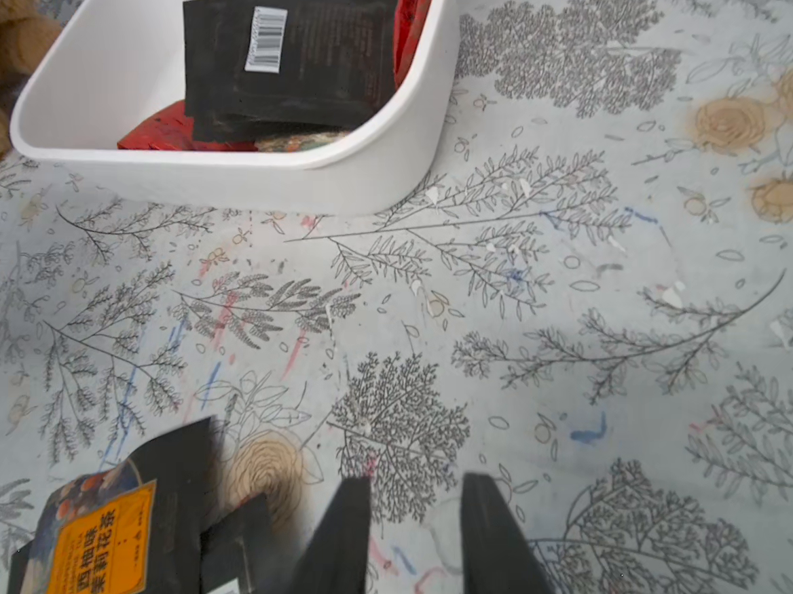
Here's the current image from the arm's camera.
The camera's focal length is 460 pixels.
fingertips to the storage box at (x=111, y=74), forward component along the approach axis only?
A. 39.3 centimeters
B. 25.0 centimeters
B
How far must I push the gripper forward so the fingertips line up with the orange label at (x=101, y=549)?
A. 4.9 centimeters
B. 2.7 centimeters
A
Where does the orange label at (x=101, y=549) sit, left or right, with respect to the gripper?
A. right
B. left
B
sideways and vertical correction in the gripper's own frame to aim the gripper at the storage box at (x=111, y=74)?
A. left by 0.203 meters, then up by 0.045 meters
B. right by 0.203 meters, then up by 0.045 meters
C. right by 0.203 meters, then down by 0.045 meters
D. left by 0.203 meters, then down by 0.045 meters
A
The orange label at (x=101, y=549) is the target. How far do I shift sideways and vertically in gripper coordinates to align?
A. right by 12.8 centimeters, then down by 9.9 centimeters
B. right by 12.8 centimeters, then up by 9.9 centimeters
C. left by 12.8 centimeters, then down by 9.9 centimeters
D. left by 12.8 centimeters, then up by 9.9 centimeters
C
